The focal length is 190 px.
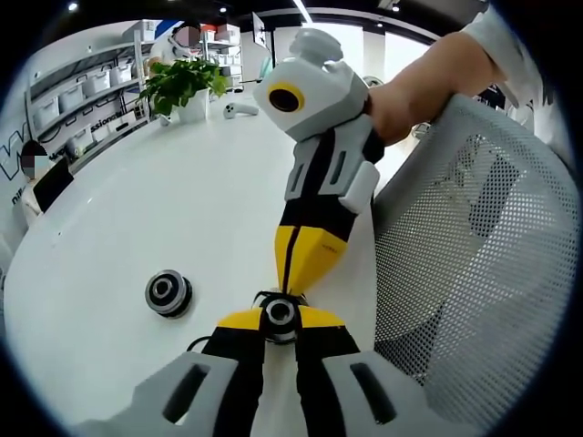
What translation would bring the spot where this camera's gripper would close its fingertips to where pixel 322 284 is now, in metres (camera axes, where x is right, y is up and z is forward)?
(0.025, 0.004, 0.043)

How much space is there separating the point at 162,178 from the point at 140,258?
0.619 ft

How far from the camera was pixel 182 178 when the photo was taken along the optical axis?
0.292m

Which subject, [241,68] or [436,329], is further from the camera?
[241,68]

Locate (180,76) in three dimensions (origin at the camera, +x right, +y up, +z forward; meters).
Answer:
(-0.381, 0.514, 0.452)

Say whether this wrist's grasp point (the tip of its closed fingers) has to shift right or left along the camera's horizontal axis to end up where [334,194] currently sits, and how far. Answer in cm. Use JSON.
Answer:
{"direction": "right", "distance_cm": 2.3}

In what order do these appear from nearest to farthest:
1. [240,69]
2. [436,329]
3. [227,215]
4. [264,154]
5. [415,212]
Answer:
[436,329] < [415,212] < [227,215] < [264,154] < [240,69]

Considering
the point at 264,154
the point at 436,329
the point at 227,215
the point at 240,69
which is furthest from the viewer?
the point at 240,69

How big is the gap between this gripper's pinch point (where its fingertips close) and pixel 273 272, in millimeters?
56

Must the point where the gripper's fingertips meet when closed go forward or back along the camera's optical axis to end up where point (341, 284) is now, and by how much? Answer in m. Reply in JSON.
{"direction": "forward", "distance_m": 0.042}

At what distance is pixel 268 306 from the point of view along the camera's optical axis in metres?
0.125

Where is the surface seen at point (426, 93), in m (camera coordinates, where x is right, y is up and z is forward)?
(0.144, 0.134, 0.128)

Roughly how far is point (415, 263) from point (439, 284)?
0.037 m

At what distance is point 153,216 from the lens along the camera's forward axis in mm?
224

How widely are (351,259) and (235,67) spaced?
4.576 m

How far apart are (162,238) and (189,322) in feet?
0.375

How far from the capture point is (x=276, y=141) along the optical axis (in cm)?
39.0

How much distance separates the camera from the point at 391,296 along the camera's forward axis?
0.160 metres

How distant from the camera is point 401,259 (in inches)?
6.87

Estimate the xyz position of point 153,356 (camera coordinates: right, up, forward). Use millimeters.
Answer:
(-113, -112, 100)

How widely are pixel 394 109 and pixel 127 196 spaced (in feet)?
1.398

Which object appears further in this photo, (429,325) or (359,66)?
(359,66)

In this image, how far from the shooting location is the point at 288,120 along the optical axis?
140 mm

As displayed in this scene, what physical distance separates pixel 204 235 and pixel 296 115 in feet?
0.505

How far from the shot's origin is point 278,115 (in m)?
0.137

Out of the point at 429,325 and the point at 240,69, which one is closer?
the point at 429,325

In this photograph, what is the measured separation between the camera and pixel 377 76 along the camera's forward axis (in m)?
3.402
